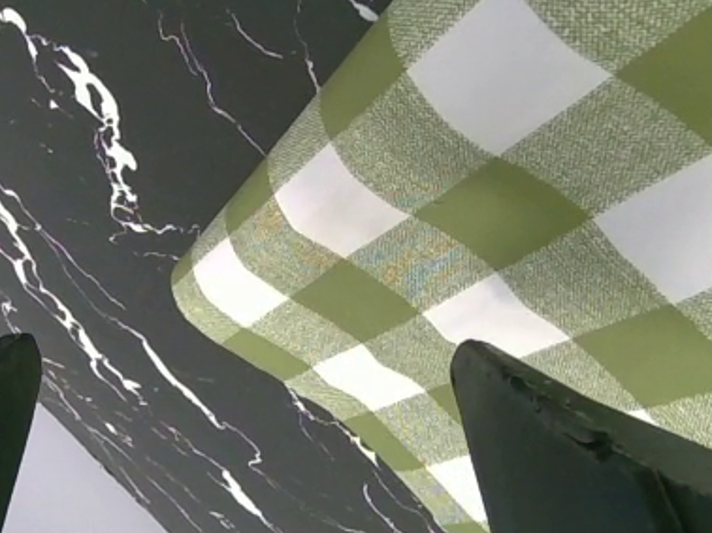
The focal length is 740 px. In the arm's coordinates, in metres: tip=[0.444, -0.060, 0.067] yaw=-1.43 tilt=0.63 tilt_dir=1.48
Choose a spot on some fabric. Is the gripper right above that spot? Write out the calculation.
Fabric: pixel (577, 162)
Going straight down, the gripper lands at: (338, 256)
Offset right in the picture ~ 0.042 m
Offset up in the picture ~ 0.040 m
Picture right, in the arm's axes = (cos(yaw), sin(yaw)) = (cos(-1.43), sin(-1.43)) = (0.140, -0.990)
Picture up, in the arm's axes = (-sin(yaw), cos(yaw)) = (0.990, 0.140)
Move = offset right * picture right + offset up * picture up = 0.042 * (0.140, -0.990) + 0.040 * (0.990, 0.140) = (0.045, -0.036) m
New position = tip + move = (0.444, -0.060) + (0.045, -0.036) = (0.489, -0.096) m
Distance to move = sqrt(0.045**2 + (-0.036)**2) = 0.058 m
Lined up (within 0.02 m)? 0.058 >= 0.02, so no
